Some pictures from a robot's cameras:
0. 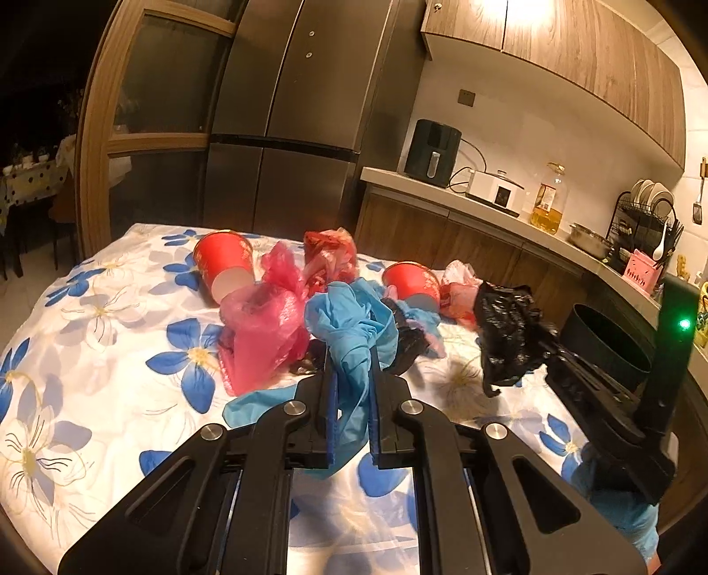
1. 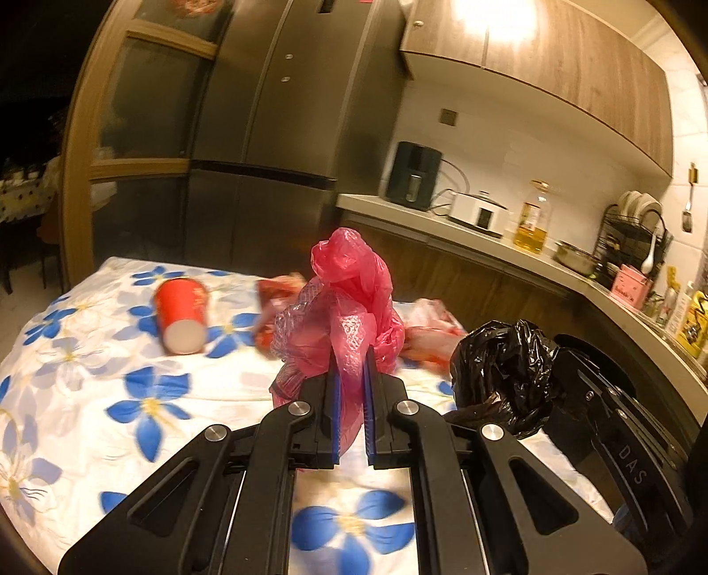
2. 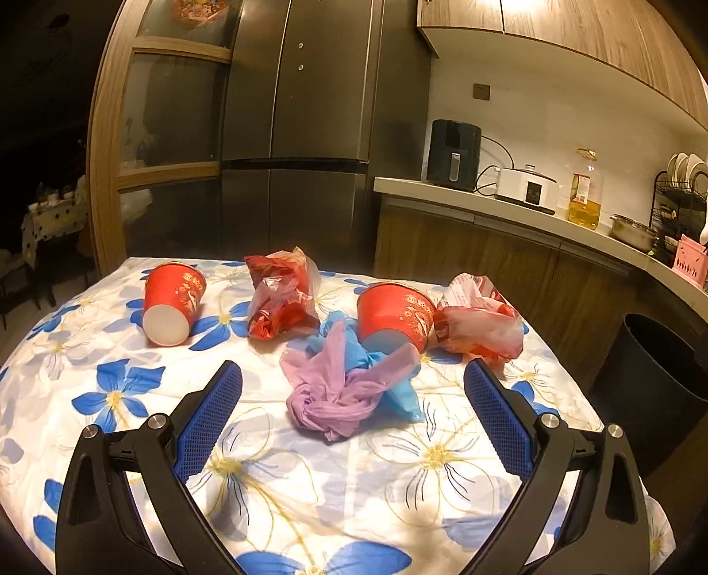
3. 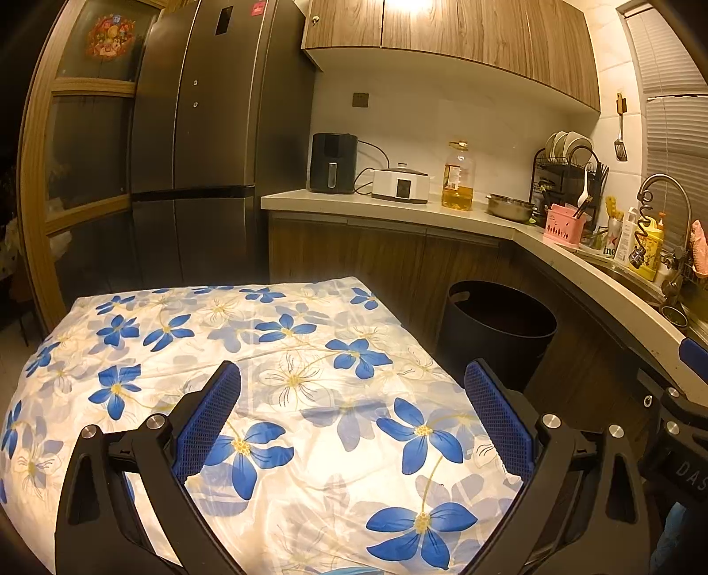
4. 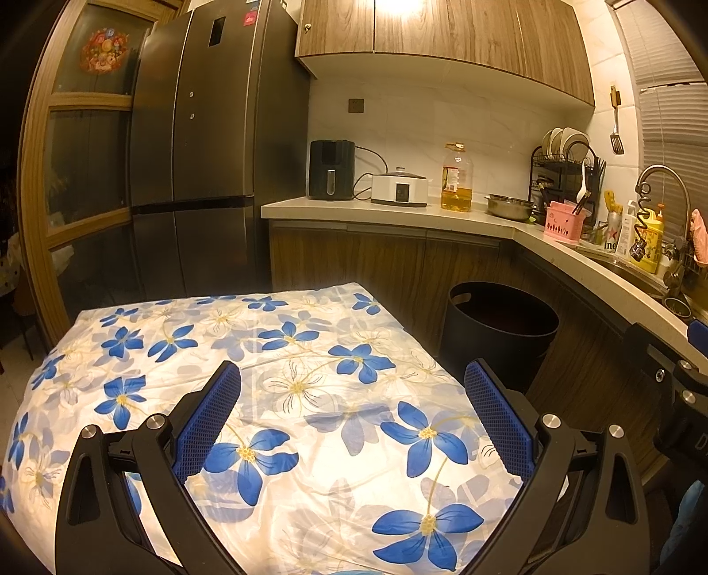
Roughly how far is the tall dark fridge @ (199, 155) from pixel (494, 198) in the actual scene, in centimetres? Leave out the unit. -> 133.9
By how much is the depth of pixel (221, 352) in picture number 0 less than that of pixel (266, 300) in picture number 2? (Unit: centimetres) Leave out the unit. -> 5.8
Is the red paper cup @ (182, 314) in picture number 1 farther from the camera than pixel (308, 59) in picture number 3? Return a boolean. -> False
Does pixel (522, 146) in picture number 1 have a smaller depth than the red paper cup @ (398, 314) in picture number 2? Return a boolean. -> False
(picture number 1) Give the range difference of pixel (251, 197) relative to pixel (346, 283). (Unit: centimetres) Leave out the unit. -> 79.1
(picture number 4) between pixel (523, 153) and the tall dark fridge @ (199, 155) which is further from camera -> pixel (523, 153)
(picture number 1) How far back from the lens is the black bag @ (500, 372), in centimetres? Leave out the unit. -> 15.4
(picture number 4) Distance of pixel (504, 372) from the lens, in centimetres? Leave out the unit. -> 37.5
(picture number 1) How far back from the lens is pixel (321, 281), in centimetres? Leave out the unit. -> 12.7
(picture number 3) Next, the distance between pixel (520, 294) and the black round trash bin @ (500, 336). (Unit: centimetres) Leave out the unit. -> 21.5
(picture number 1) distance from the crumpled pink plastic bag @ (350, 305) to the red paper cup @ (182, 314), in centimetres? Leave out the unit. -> 22.1
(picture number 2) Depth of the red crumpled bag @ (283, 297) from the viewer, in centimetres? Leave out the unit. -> 24.4
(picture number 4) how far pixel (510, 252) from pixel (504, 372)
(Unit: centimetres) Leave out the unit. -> 71.3
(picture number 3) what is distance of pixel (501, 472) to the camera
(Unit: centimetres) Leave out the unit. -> 22.3
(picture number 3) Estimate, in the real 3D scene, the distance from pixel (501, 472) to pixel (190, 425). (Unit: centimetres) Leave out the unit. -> 31.6
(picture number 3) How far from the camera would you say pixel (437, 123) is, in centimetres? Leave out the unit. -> 124.0
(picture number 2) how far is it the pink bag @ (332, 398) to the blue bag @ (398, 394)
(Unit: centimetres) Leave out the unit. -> 4.6
